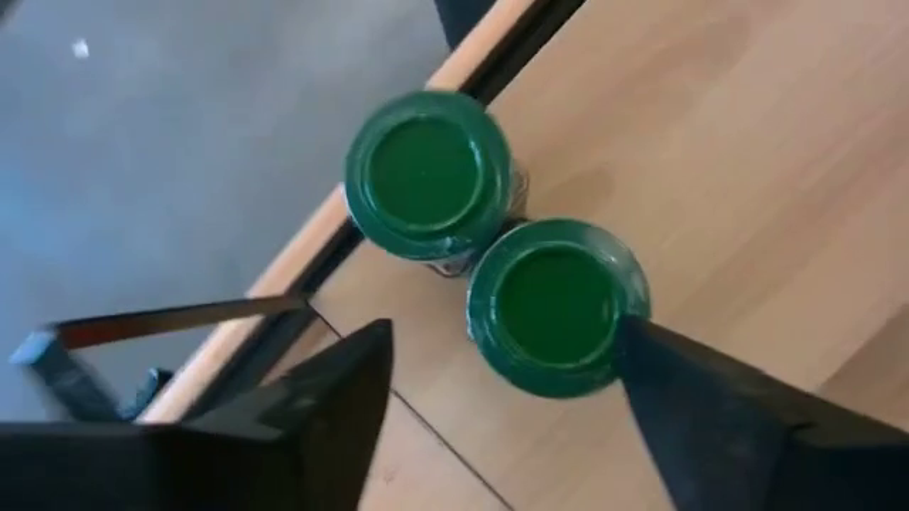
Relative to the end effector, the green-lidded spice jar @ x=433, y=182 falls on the left.
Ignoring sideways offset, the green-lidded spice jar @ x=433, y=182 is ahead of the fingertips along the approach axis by 15 millimetres.
